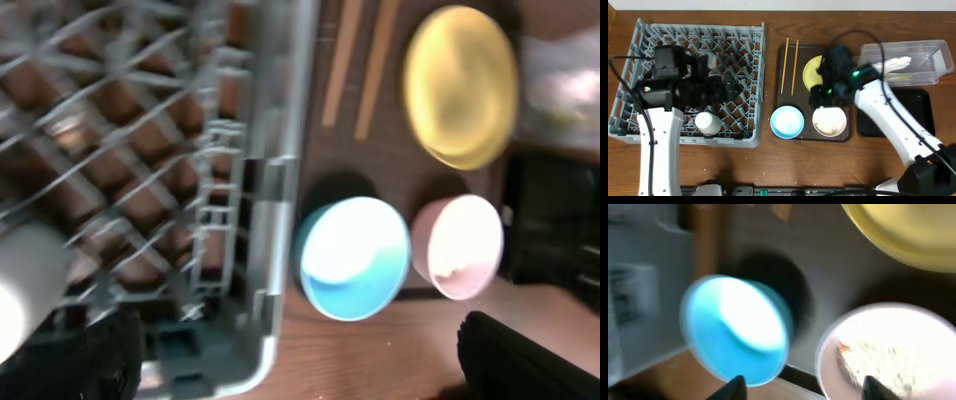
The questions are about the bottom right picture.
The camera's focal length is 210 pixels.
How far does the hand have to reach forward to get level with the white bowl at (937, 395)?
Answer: 0.062 m
